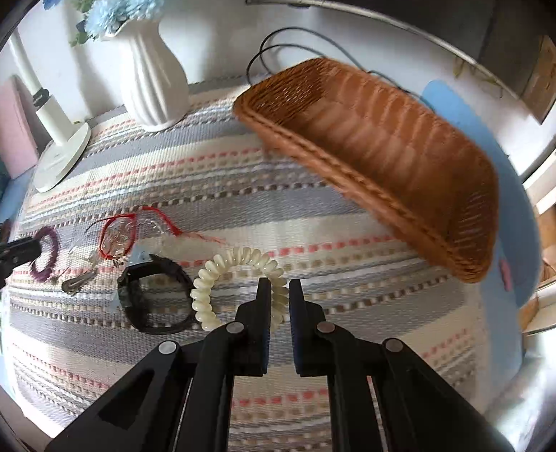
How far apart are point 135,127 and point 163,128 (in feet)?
0.222

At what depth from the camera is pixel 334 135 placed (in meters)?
0.245

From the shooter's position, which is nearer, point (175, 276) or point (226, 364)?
point (226, 364)

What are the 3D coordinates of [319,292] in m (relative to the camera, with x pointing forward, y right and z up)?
(0.181, 0.035, -0.056)

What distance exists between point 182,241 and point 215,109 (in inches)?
8.06

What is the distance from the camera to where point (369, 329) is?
16.6cm

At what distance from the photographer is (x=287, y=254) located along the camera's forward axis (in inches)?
7.66

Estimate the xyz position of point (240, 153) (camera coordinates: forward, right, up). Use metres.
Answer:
(0.245, -0.043, 0.084)

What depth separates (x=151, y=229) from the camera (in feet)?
0.659

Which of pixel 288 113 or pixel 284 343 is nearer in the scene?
pixel 284 343

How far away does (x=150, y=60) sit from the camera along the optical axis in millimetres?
173

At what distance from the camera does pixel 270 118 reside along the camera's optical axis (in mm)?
232

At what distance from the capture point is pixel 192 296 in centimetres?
11.7

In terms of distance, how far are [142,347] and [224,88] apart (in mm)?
372

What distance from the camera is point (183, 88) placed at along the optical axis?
241 mm

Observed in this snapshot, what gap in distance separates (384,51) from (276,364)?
520mm

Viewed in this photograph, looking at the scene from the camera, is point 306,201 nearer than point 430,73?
Yes

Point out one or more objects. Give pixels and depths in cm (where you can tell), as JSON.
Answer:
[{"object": "white ribbed vase", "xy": [154, 79], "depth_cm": 19.2}, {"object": "black cable", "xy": [260, 51]}, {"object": "purple tie", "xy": [46, 254]}, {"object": "black watch", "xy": [151, 298], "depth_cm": 17.1}, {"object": "wicker basket", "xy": [388, 140], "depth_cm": 25.0}, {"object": "cream coil hair tie", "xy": [223, 263]}]
